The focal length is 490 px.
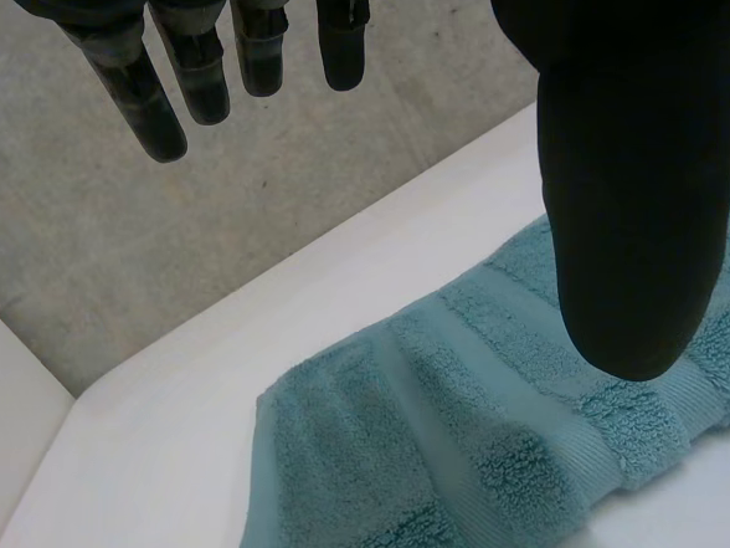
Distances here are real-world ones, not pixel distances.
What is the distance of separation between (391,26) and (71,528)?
0.647m

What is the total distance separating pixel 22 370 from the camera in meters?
0.550

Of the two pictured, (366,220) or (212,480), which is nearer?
(212,480)

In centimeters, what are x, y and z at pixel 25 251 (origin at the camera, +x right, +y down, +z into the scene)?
(-40.9, -2.7, 57.8)

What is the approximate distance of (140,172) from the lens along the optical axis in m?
0.596

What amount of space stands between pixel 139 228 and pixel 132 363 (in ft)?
0.562

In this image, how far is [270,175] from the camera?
0.643m

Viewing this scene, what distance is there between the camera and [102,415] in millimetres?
512

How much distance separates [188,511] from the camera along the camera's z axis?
32.9cm

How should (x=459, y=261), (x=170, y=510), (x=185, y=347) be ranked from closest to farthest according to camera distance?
(x=170, y=510) → (x=459, y=261) → (x=185, y=347)

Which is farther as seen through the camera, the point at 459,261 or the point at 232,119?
the point at 232,119

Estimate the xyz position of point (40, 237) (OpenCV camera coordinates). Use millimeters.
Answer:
(-392, -44, 580)

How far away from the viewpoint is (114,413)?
0.501 metres

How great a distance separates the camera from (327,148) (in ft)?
2.158

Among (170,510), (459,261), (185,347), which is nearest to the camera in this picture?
(170,510)

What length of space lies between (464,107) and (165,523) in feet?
2.042

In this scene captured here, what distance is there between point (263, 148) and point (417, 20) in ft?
0.887

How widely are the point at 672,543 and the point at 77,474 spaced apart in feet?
1.472

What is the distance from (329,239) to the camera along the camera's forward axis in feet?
2.134

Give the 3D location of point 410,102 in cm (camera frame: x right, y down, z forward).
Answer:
(6.3, -23.8, 67.8)

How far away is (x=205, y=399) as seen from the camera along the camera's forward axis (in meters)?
0.446

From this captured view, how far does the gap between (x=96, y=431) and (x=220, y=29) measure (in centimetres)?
47.5

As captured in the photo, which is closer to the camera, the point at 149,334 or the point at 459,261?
the point at 459,261
